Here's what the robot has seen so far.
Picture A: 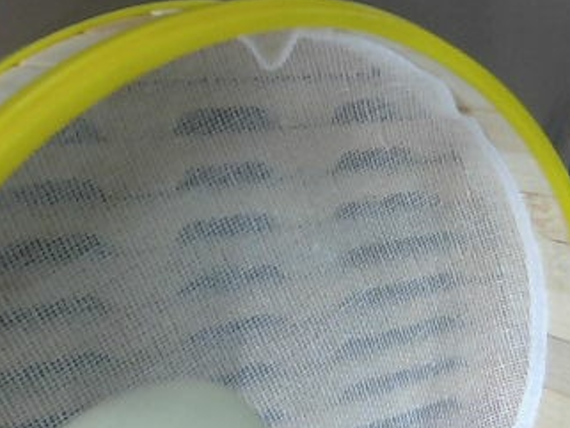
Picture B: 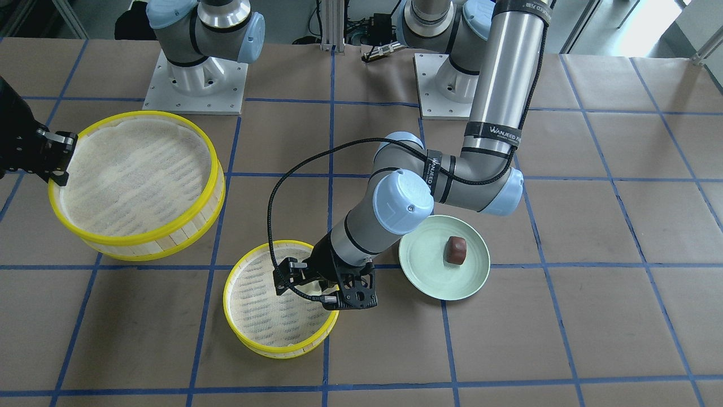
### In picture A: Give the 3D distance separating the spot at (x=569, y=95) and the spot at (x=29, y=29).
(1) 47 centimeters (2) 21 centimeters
(2)

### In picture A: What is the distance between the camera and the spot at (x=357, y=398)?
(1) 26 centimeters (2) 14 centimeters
(1)

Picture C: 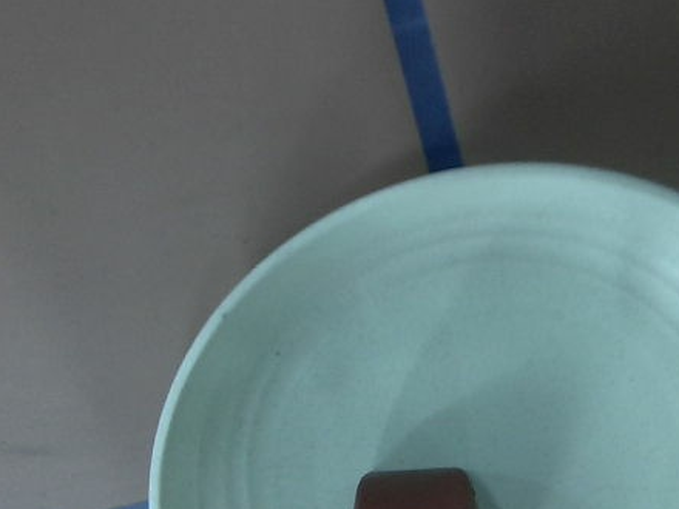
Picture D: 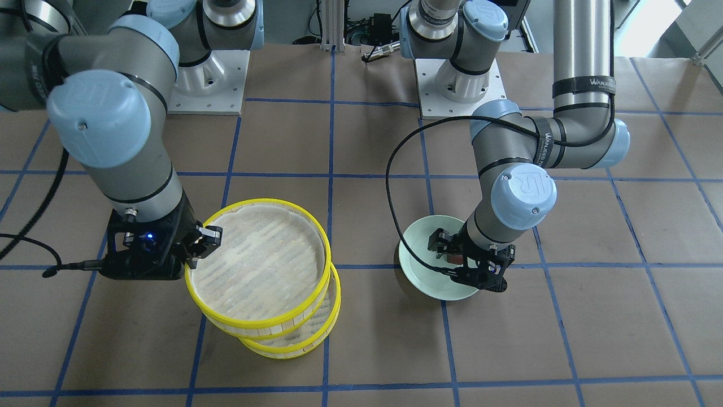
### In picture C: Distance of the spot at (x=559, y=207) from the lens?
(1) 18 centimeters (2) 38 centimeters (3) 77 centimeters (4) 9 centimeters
(1)

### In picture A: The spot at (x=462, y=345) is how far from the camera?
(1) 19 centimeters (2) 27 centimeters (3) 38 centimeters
(2)

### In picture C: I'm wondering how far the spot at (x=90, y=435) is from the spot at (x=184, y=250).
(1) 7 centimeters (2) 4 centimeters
(1)

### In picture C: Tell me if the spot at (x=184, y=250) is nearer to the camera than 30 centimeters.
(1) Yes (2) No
(1)

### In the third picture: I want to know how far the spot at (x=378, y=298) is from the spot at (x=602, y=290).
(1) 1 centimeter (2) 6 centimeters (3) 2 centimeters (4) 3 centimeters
(2)

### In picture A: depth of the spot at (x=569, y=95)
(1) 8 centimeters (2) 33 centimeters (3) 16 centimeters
(2)

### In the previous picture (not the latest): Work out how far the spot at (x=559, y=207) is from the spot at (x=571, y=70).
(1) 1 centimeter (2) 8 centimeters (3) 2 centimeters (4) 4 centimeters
(4)

